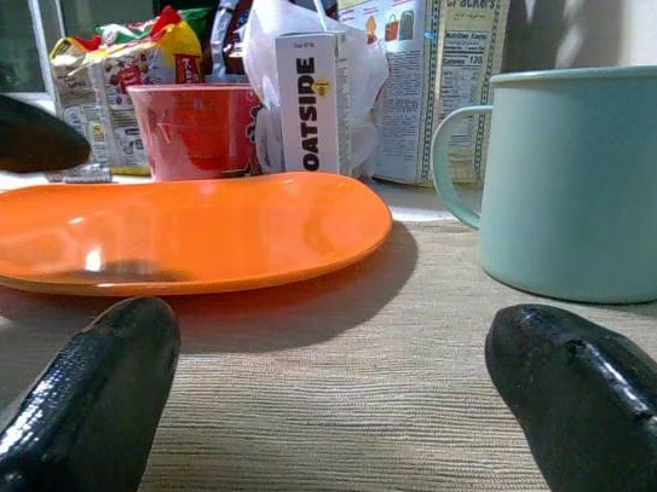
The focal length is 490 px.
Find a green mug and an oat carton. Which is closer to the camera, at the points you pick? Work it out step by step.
Green mug: pixel (588, 181), depth ≈ 16.7 cm
Oat carton: pixel (316, 102), depth ≈ 35.4 cm
Depths: 16.7 < 35.4
Closer: green mug
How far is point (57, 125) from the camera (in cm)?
17.3
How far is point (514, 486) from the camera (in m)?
0.097
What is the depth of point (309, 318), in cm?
17.2
